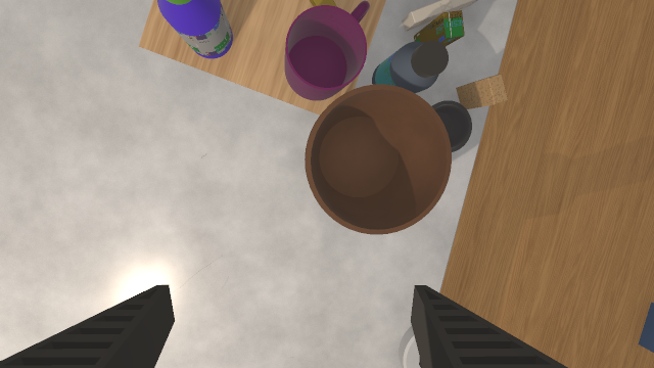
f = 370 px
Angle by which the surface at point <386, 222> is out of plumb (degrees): 5 degrees
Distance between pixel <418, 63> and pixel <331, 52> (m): 0.13m
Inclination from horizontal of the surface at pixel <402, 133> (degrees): 72 degrees
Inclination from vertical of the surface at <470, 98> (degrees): 0 degrees
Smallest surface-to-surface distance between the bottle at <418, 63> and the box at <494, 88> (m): 0.06m
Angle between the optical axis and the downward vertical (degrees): 10 degrees
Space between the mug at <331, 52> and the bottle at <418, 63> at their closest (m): 0.03m
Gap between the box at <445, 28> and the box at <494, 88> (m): 0.05m
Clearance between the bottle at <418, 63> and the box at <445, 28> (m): 0.02m
